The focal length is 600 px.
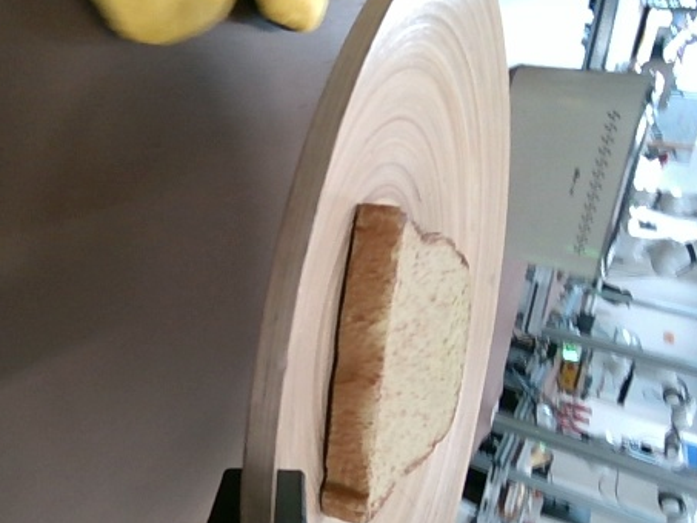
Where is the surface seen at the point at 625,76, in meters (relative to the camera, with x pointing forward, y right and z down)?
(0.707, 0.308, -0.206)

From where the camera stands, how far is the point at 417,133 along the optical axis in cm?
23.6

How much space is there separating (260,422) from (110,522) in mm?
211

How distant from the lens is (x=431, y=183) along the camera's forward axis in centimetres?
25.9

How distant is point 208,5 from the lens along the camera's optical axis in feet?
0.809

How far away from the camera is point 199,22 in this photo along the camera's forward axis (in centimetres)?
24.5

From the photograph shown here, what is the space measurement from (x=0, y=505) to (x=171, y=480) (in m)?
0.114

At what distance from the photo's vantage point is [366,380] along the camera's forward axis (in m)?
0.209

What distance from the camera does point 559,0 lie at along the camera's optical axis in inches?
40.00

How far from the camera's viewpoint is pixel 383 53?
19.0 cm

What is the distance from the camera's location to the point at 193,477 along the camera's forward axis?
0.346 m

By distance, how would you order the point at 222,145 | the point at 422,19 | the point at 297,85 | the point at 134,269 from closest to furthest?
the point at 422,19 → the point at 134,269 → the point at 222,145 → the point at 297,85

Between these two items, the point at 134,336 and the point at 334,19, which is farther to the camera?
the point at 334,19

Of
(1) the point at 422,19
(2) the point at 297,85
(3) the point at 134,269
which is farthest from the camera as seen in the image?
(2) the point at 297,85

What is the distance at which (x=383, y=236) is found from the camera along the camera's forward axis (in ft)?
0.681

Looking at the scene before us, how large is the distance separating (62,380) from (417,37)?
19.2 cm

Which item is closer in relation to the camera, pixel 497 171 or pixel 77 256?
pixel 77 256

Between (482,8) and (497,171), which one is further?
(497,171)

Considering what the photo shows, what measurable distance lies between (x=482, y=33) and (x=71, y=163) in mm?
168

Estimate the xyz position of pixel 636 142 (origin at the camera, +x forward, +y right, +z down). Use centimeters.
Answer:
(68.9, 31.4, -12.9)

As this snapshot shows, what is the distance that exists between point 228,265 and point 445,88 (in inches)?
6.08

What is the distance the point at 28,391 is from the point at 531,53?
34.38 inches

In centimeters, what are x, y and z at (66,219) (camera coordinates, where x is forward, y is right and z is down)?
(22.5, -11.0, -1.7)
